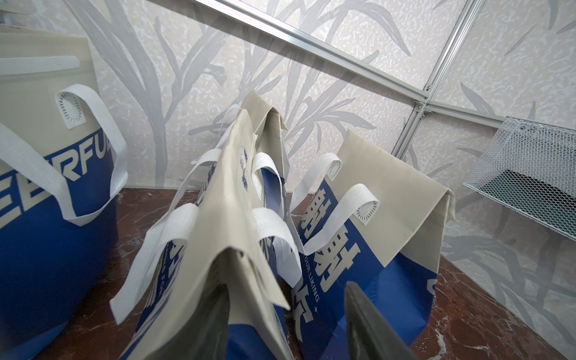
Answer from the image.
1. Tell me how to nudge the arm so it's aiming right at the bag at (63, 180). Roughly is fine.
183 millimeters to the left, 13 millimeters up.
2. How far forward, along the gripper's axis, is the bag at (63, 180) from the tips of the jaws? Roughly is fine.
Approx. 84 millimeters.
